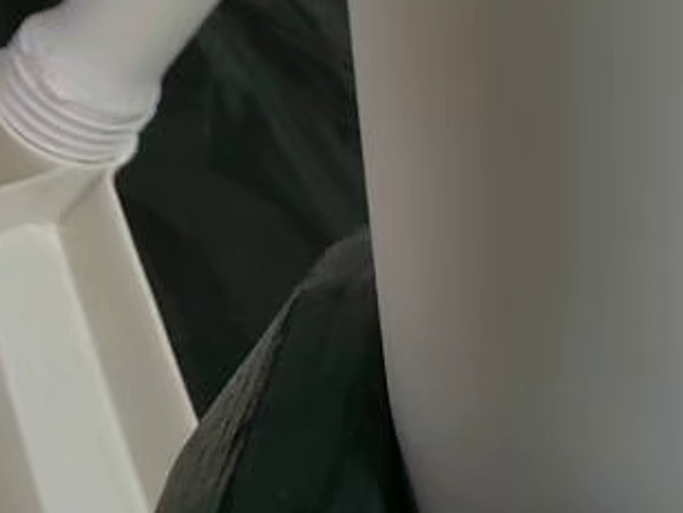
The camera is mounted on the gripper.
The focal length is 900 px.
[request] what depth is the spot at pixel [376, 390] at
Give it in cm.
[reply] 6.6
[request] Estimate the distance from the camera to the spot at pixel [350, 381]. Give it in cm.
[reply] 6.6
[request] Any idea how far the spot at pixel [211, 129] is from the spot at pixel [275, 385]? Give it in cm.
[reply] 41.5
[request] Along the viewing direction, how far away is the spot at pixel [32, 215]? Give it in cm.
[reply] 33.5
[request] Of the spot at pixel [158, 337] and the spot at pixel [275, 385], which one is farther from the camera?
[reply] spot at pixel [158, 337]
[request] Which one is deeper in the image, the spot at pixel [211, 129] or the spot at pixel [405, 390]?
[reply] spot at pixel [211, 129]
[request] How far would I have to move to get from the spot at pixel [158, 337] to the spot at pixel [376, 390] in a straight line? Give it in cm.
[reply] 26.8
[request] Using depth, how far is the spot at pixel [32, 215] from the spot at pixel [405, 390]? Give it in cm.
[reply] 29.6
